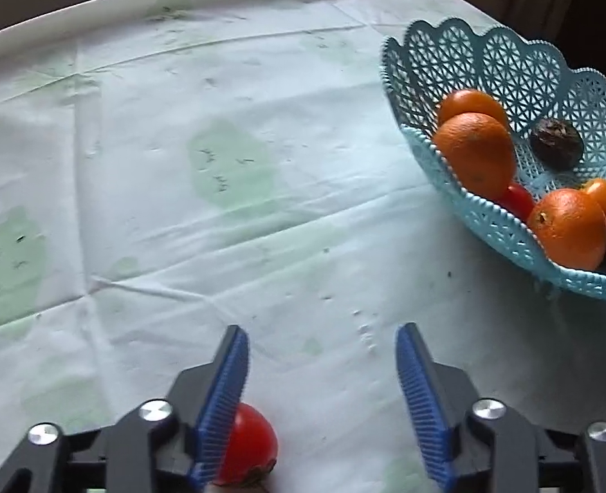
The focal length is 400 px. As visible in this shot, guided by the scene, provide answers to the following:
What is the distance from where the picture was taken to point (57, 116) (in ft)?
0.688

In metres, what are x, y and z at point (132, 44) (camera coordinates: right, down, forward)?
(-0.139, -0.159, 0.266)

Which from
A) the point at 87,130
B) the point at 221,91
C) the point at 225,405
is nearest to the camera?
the point at 225,405

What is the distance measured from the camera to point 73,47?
0.860 feet

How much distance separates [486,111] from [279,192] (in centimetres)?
11.8

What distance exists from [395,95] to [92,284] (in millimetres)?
148

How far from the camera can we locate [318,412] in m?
0.128

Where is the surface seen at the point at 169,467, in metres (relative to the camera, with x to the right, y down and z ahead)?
(-0.025, 0.041, 0.063)

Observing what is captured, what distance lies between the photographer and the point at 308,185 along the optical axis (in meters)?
0.190

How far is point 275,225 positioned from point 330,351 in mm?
62

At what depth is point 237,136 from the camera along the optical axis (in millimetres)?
208

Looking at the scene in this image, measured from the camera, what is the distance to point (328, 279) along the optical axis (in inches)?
6.29

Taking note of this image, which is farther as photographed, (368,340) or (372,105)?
(372,105)

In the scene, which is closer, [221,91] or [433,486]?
[433,486]

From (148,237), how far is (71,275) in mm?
39

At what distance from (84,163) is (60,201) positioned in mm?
27

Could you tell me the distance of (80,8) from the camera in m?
0.270

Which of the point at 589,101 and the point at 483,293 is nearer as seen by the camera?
the point at 483,293

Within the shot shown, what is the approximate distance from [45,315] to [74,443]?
89mm

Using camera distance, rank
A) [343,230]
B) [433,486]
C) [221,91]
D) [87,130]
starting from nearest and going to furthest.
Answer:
1. [433,486]
2. [343,230]
3. [87,130]
4. [221,91]

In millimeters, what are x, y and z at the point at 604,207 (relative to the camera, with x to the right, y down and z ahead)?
(153, -19, 158)

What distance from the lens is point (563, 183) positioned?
20.9 centimetres

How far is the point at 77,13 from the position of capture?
0.884ft
